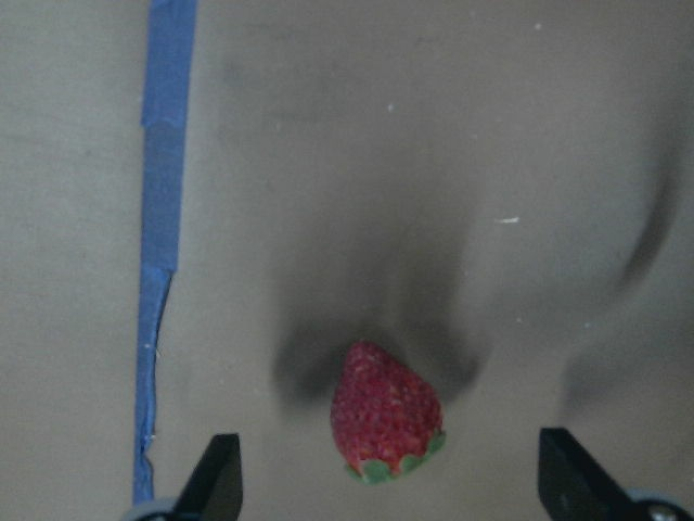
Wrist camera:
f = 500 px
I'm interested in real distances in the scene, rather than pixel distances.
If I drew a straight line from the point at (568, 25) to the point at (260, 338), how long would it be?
114 millimeters
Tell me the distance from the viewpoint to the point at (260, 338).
150 millimeters
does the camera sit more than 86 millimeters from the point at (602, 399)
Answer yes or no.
Yes
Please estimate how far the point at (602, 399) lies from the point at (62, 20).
183 millimeters
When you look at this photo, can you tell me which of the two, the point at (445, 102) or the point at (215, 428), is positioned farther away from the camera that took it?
The point at (215, 428)
